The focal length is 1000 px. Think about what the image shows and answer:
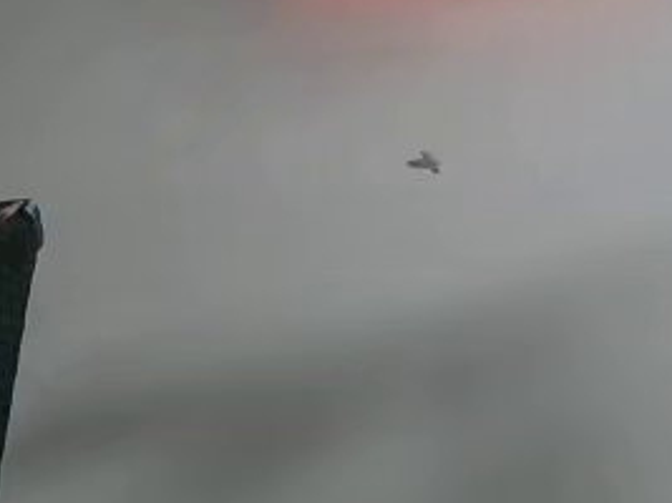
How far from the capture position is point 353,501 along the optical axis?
0.184 m

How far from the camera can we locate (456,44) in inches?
11.10

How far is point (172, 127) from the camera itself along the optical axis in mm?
242

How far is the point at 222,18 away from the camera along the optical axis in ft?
0.876

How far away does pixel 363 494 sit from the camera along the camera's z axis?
0.609 feet

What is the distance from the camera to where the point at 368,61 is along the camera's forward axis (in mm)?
270

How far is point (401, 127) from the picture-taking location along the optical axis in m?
0.259

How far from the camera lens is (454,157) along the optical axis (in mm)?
256
